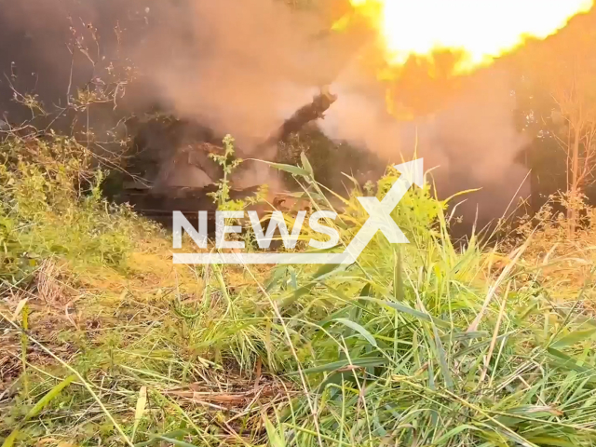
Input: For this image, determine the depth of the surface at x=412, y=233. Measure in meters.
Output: 1.528 meters.
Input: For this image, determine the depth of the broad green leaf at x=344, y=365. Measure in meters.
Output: 1.197 meters.
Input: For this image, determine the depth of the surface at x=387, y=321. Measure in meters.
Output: 1.331 meters.
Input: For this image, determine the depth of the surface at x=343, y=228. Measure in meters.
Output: 1.635 meters.
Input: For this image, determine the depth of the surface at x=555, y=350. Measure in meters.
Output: 1.196 meters.
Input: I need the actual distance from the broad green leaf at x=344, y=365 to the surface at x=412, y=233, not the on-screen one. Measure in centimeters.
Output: 48.2 centimeters.
